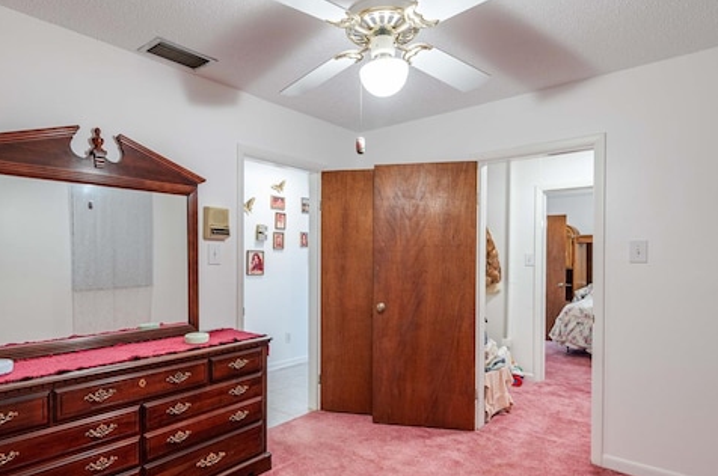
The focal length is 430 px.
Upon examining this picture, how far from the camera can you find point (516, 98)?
3162 mm

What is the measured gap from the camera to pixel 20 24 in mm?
2102

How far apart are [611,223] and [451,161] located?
1196 mm

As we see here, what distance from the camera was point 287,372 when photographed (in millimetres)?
4801

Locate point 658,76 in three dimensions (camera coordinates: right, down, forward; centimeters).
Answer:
(174, -93, 259)

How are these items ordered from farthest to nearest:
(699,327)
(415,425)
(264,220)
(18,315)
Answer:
(264,220) → (415,425) → (699,327) → (18,315)

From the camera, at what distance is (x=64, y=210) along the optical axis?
2174 millimetres

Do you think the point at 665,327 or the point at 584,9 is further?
the point at 665,327

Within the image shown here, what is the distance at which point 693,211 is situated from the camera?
2.45m

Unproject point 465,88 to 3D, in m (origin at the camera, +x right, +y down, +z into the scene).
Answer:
(0.49, -0.69, 2.05)

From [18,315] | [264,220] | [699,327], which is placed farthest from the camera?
[264,220]

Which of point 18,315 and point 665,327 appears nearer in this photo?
point 18,315

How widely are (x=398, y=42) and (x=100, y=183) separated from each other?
1.70 meters

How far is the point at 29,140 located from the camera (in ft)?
6.70

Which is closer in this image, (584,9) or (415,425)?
(584,9)

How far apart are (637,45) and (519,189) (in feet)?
8.34

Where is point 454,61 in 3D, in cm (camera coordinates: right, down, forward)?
(39, -71, 181)

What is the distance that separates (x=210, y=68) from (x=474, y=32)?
155 centimetres

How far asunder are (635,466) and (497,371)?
1.17 meters

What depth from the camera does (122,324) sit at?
236 cm

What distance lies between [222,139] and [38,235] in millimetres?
1250

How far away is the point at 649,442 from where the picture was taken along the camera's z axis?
8.22 ft

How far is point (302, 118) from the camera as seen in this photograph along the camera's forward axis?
3540 millimetres
